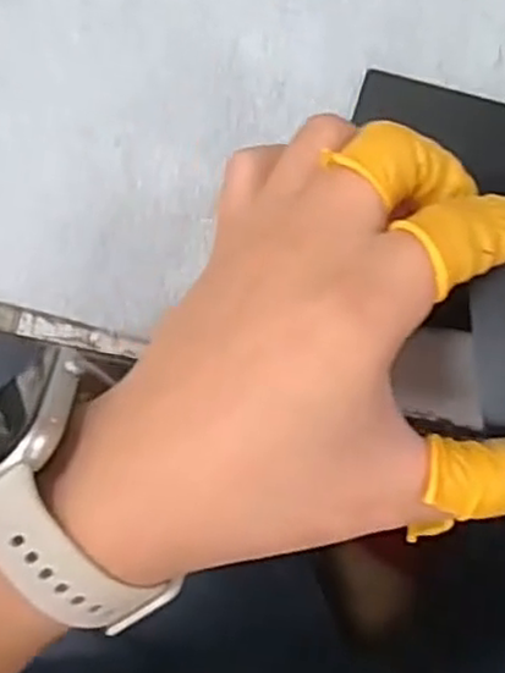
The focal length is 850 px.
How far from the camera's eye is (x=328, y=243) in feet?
0.641

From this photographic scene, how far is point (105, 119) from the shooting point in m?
0.290

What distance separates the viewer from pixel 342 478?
0.196 m

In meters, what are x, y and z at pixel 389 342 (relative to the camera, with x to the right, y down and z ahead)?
(0.031, 0.001, 0.189)

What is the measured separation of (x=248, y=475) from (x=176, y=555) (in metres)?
0.030

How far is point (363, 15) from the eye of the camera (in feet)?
0.927

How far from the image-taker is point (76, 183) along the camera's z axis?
29.0 cm

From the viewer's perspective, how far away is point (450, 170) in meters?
0.214

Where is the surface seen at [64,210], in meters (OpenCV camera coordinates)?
(-0.063, -0.044, 0.290)

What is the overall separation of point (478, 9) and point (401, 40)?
0.030 meters

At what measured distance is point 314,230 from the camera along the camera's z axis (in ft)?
0.654

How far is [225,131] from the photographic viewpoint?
0.935 ft

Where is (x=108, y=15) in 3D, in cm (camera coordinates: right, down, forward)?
(-5.1, -11.4, 29.3)

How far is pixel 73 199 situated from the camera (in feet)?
0.951

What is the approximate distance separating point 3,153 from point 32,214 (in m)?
0.024

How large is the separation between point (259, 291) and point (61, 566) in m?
0.081
